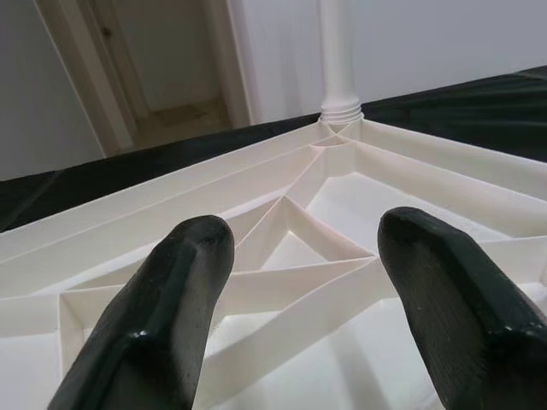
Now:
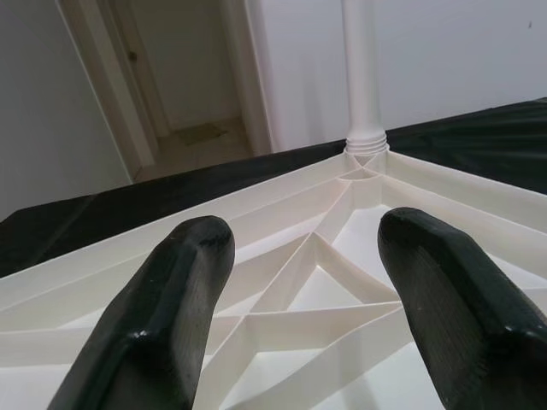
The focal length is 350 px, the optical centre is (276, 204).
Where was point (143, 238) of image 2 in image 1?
[108, 204]
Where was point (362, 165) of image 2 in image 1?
[336, 132]
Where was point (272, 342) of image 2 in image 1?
[239, 301]
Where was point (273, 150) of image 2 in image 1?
[250, 124]
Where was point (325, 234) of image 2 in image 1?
[297, 199]
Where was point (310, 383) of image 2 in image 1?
[276, 338]
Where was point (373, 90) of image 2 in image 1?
[348, 53]
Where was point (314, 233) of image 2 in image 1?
[285, 197]
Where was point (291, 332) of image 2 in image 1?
[258, 290]
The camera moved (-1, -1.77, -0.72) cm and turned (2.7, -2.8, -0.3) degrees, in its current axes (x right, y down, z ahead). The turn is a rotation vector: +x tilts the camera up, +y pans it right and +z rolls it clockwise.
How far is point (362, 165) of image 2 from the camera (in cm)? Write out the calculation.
In image 1: (336, 132)
Lens distortion: small
Without the rotation = (336, 132) rotated by (-2.7, 2.8, 0.3) degrees = (354, 149)
Disparity in y = 149 − 165 = -16 px
Pixels from centre = 149 − 204 = -55 px
Depth = (focal length × move down − pixels from centre × move ahead) ÷ disparity = (350 × (-1.77) − (-55) × (-0.72)) ÷ (-16) = (-619.5 − 39.6) ÷ (-16) = -659.1 ÷ (-16) = 41.2 cm
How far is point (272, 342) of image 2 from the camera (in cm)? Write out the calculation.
In image 1: (239, 301)
Lens distortion: small
Without the rotation = (239, 301) rotated by (-2.7, 2.8, 0.3) degrees = (255, 318)
Disparity in y = 318 − 342 = -24 px
Pixels from centre = 318 − 204 = 114 px
Depth = (focal length × move down − pixels from centre × move ahead) ÷ disparity = (350 × (-1.77) − 114 × (-0.72)) ÷ (-24) = (-619.5 − (-82.08)) ÷ (-24) = -537.42 ÷ (-24) = 22.4 cm
